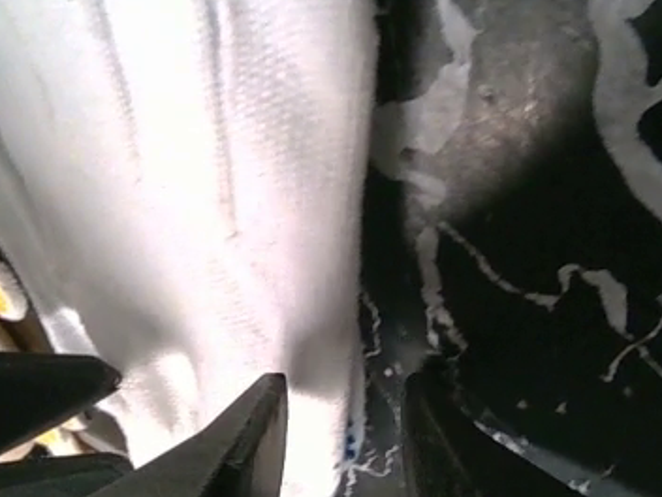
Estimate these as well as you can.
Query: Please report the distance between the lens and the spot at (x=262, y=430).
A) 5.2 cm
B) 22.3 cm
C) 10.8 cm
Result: C)
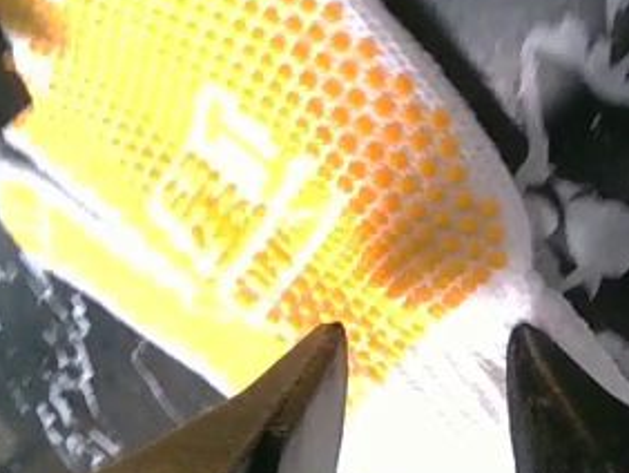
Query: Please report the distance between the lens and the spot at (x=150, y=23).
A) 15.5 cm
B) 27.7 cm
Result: A)
